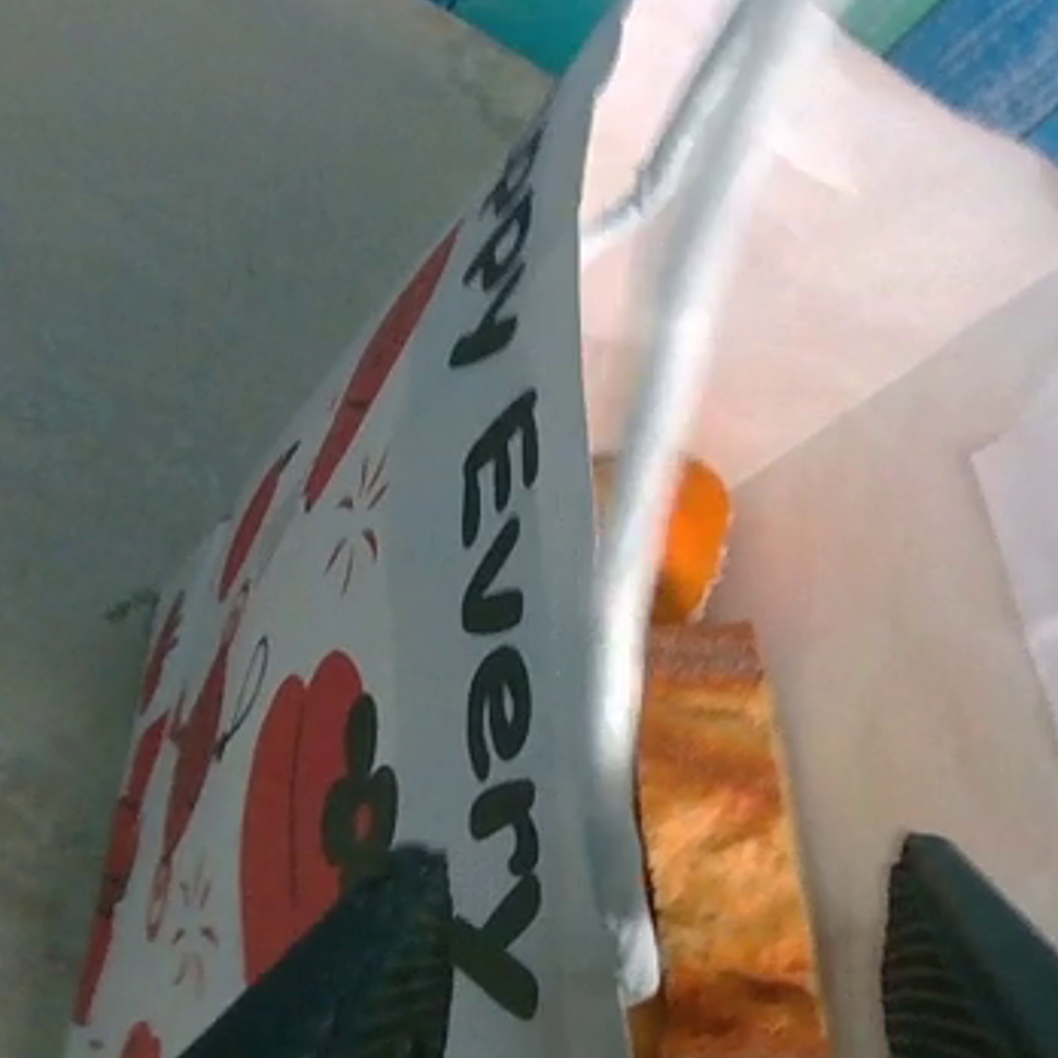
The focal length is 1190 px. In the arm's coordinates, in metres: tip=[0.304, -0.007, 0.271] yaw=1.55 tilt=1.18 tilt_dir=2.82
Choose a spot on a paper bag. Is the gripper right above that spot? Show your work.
Paper bag: pixel (402, 551)
Going straight down, the gripper lands at: (638, 911)
Error right in the image ~ -0.009 m
Error up in the image ~ 0.053 m
Image right, in the arm's axes = (cos(yaw), sin(yaw)) = (cos(1.55), sin(1.55)) = (0.021, 1.000)
Image up, in the arm's axes = (-sin(yaw), cos(yaw)) = (-1.000, 0.021)
Move = error right * image right + error up * image up = -0.009 * (0.021, 1.000) + 0.053 * (-1.000, 0.021) = (-0.053, -0.008) m
Goal = tip + move = (0.304, -0.007) + (-0.053, -0.008) = (0.251, -0.015) m
Length of the move = sqrt((-0.053)**2 + (-0.008)**2) = 0.054 m
Lined up (within 0.02 m)? 0.054 >= 0.02, so no
